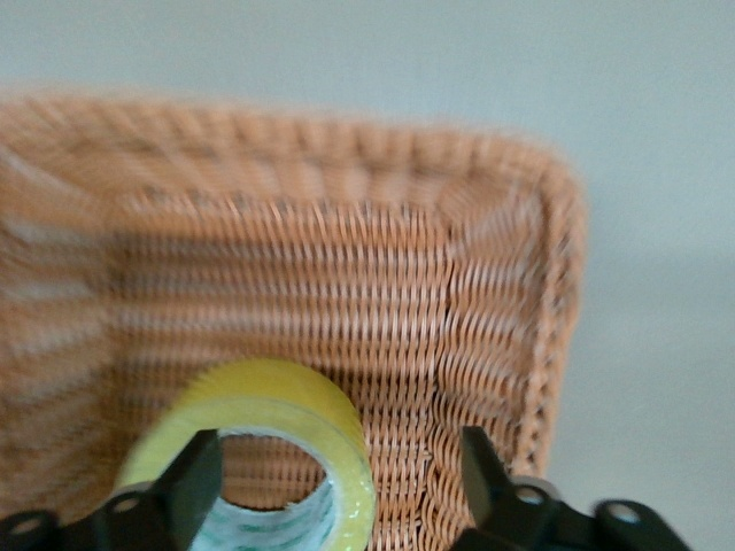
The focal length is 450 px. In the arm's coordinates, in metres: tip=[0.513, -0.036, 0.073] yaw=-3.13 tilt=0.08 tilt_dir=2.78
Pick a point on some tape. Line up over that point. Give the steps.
Tape: pixel (288, 413)
Spot straight below the gripper: (338, 370)
Gap right in the image ≈ -0.021 m
Gap up in the image ≈ 0.001 m
Image right, in the arm's axes = (cos(yaw), sin(yaw)) = (cos(-3.13), sin(-3.13)) = (-1.000, -0.012)
Image up, in the arm's axes = (-sin(yaw), cos(yaw)) = (0.012, -1.000)
Move = gap right × image right + gap up × image up = -0.021 × (-1.000, -0.012) + 0.001 × (0.012, -1.000) = (0.021, -0.001) m
New position = tip + move = (0.513, -0.036) + (0.021, -0.001) = (0.534, -0.037) m
Length of the move = √(0.021² + (-0.001)²) = 0.021 m
Already lined up (within 0.02 m)? 0.021 ≥ 0.02, so no
